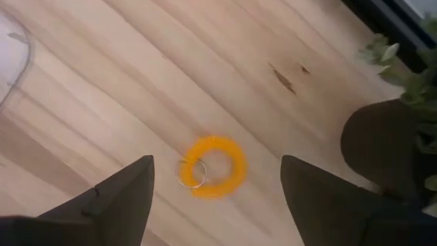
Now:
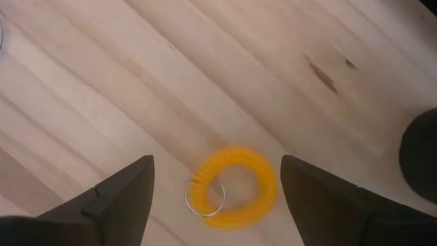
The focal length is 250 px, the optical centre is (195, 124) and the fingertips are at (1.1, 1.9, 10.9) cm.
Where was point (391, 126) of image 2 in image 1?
[336, 118]
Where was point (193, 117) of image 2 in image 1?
[181, 112]
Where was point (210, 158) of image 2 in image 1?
[195, 144]
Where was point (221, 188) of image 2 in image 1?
[203, 166]
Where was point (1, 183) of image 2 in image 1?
[34, 165]
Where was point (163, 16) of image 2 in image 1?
[157, 32]
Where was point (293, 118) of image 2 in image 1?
[260, 113]
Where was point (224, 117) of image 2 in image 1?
[206, 112]
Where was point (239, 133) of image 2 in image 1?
[217, 124]
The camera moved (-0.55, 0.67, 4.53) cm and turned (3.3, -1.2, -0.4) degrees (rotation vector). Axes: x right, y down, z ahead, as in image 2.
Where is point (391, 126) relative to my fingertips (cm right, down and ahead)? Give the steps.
Same point in image 1: (336, 118)
Lens distortion: small
Without the rotation = (336, 118) rotated by (-3.3, 1.2, 0.4) degrees = (343, 133)
Parallax in x = 343 - 391 = -48 px
Pixels from centre = 343 - 195 = 148 px
Depth = (focal length * move right - pixels from centre * move ahead) / parallax = (250 * (-0.55) - 148 * 4.53) / (-48) = (-137.5 - 670.44) / (-48) = -807.94 / (-48) = 16.8 cm
Right of the camera = (x - centre x) * depth / focal length = (391 - 195) * 16.8 / 250 = 13.2 cm
Down from the camera = (y - centre y) * depth / focal length = (126 - 124) * 16.8 / 250 = 0.1 cm
From the fingertips = (right, down, depth) - fingertips = (13.2, 0.1, 16.8) - (1.1, 1.9, 10.9) = (12.1, -1.8, 5.9) cm
Would the fingertips close on that exact spot? no
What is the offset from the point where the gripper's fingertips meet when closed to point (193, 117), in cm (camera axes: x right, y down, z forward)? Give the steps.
Same point in image 1: (181, 112)
Lens distortion: small
Without the rotation = (181, 112) rotated by (-3.3, 1.2, 0.4) degrees = (186, 126)
Parallax in y = 126 - 117 = 9 px, too small to triangulate
Depth by eye ≈ 15.7 cm
Right of the camera = (x - centre x) * depth / focal length = (193 - 195) * 15.7 / 250 = -0.1 cm
Down from the camera = (y - centre y) * depth / focal length = (117 - 124) * 15.7 / 250 = -0.4 cm
From the fingertips = (right, down, depth) - fingertips = (-0.1, -0.4, 15.7) - (1.1, 1.9, 10.9) = (-1.2, -2.3, 4.8) cm
Would the fingertips close on that exact spot? no
